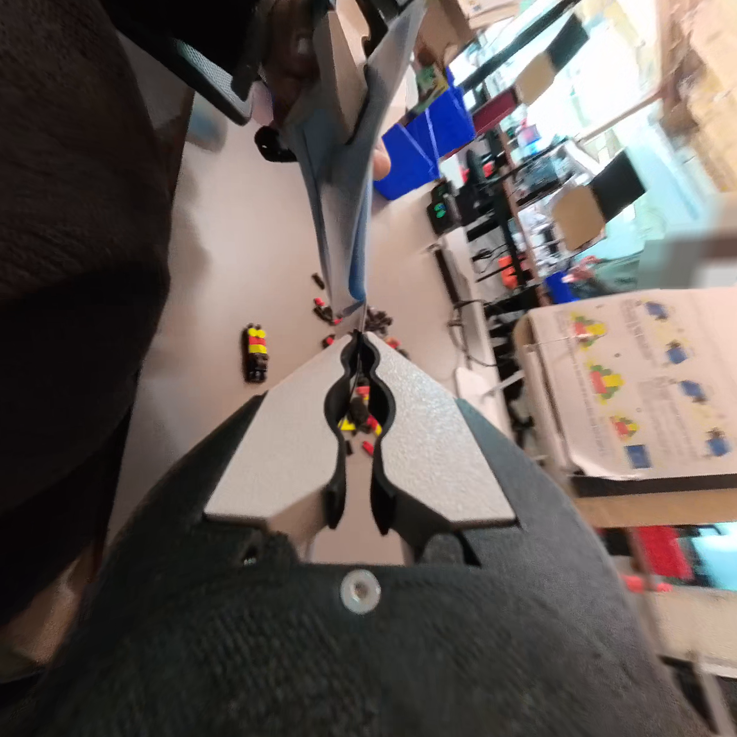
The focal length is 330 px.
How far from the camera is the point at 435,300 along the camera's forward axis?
2.198ft

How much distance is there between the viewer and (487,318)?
9.282 ft

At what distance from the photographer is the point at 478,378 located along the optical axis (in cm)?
71.2

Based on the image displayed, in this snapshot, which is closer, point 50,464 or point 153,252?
point 50,464

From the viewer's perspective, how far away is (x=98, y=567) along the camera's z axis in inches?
7.26

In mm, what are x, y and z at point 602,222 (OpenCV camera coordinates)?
(1259, -786, 1789)

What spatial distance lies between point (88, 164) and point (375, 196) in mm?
518

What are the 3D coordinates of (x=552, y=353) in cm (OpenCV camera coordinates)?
(29.8, -2.5, 53.7)

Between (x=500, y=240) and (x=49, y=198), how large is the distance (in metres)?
4.184

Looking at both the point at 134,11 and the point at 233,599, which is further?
the point at 134,11

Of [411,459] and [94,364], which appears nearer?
[411,459]

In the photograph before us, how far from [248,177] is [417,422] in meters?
0.381

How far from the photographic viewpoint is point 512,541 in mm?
61

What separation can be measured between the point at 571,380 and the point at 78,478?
58.6cm

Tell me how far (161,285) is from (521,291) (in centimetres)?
211.6

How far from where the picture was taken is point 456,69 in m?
3.585

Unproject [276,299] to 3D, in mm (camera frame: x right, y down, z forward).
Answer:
(-95, -73, 340)

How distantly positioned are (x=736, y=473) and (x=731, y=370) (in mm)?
147

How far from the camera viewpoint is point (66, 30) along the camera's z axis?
0.149m

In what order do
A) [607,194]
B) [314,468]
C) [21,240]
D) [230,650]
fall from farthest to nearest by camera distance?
1. [607,194]
2. [21,240]
3. [314,468]
4. [230,650]

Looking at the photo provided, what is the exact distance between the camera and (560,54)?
2165 millimetres

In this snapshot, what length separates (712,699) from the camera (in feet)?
10.545

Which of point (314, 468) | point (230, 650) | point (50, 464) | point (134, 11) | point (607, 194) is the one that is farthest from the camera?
point (607, 194)
